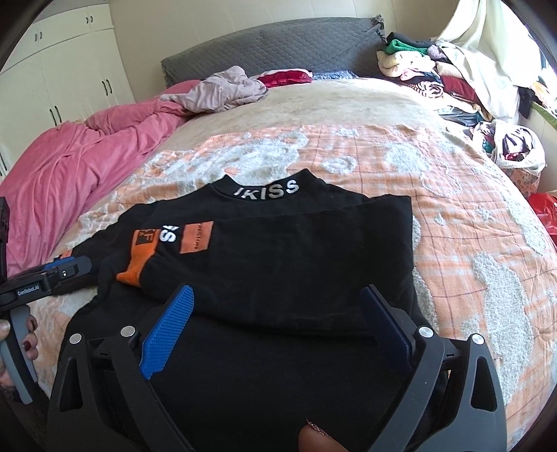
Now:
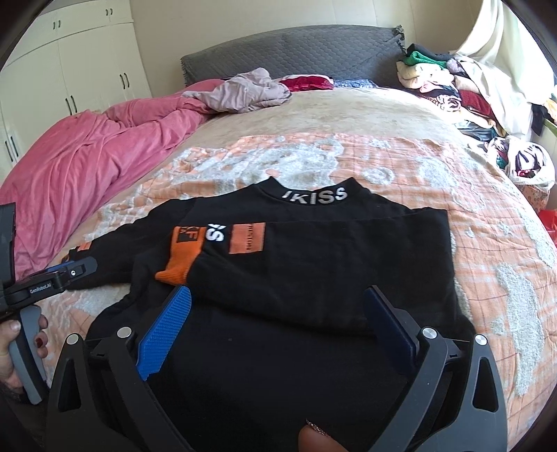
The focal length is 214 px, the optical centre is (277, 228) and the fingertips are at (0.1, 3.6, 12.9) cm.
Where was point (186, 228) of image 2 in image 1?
[144, 231]
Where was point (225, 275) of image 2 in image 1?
[170, 274]
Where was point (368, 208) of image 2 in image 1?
[320, 199]
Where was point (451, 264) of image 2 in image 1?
[410, 256]
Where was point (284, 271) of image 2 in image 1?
[222, 269]
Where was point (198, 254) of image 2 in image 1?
[151, 255]
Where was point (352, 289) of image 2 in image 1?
[290, 286]
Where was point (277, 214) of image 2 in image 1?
[227, 211]
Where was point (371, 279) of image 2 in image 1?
[311, 275]
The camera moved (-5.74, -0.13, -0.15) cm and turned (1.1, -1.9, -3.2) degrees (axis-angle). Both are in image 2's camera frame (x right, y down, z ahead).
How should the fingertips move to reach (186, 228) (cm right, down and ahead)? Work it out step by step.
Match in image 1: (144, 231)
Lens distortion: too large to triangulate
Depth ≈ 26.6 cm
Right of the camera ≈ -12.0 cm
Down from the camera ≈ 0.1 cm
From the fingertips = (right, down, depth) - fingertips = (-12.0, 0.1, 26.6) - (0.1, 3.6, 12.9) = (-12.1, -3.5, 13.7) cm
Between the fingers? no
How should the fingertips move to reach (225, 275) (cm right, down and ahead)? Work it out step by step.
Match in image 1: (170, 274)
Lens distortion: too large to triangulate
Depth ≈ 20.5 cm
Right of the camera ≈ -5.1 cm
Down from the camera ≈ 4.7 cm
From the fingertips = (right, down, depth) - fingertips = (-5.1, 4.7, 20.5) - (0.1, 3.6, 12.9) = (-5.2, 1.1, 7.6) cm
Between the fingers? no
